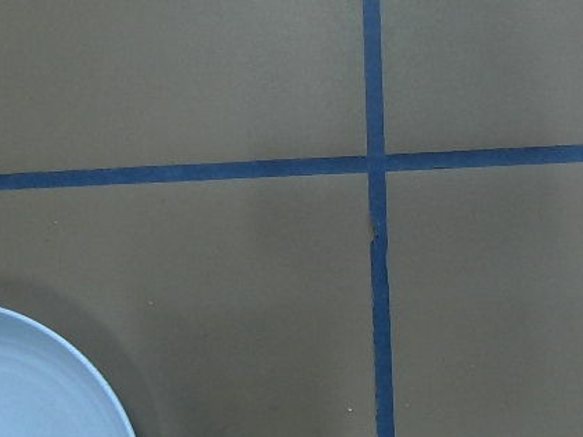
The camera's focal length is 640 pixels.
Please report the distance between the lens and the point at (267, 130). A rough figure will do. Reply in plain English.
Somewhere near 15in.
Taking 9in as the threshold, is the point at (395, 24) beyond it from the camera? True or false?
true
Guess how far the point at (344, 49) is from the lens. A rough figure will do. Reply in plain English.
The point at (344, 49) sits about 15in away.
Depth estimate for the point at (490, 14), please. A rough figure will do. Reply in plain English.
15in.
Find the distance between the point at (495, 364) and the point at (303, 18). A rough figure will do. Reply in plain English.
Estimated: 9in.
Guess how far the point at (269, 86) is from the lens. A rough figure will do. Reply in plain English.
The camera is 15in from the point at (269, 86).
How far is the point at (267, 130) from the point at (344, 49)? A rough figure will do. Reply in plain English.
I get 3in.
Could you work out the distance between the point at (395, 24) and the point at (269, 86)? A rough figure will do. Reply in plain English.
I get 3in.
